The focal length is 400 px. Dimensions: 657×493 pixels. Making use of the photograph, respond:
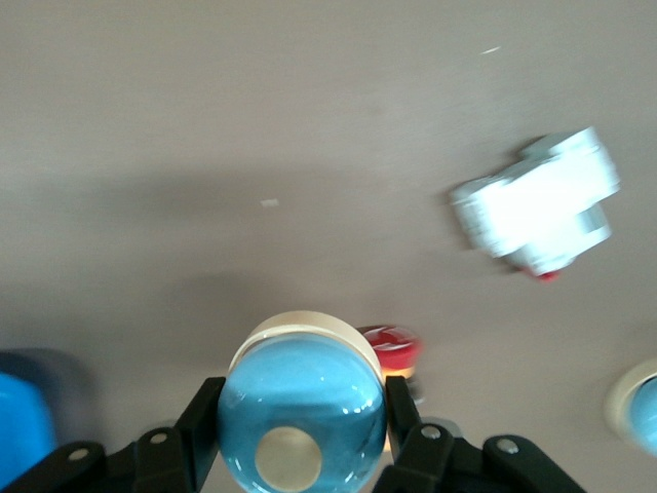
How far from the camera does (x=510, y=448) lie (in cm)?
10.1

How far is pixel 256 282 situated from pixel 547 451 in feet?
0.857

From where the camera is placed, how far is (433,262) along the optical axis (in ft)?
0.891

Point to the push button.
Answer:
[388,344]

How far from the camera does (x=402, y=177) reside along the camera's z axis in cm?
25.9

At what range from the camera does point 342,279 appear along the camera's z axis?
0.271 meters

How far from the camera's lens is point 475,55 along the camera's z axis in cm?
24.7

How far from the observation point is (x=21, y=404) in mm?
240

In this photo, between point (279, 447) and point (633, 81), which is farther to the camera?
point (633, 81)

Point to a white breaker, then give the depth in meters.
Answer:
(539,204), 0.231 meters

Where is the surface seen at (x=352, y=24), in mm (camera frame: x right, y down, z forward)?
(13, -136, 239)

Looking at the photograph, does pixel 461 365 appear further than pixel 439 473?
Yes

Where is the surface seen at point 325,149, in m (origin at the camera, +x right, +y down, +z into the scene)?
(-0.003, -0.063, 0.253)

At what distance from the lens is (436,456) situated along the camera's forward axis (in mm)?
101

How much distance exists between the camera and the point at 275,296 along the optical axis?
10.64 inches

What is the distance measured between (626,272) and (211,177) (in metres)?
0.296

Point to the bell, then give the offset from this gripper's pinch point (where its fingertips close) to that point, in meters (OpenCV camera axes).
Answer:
(303, 406), offset (0.002, -0.010, -0.039)

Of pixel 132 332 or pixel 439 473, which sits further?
pixel 132 332

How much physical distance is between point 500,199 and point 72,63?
0.873ft

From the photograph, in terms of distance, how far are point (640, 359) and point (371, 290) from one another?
213mm
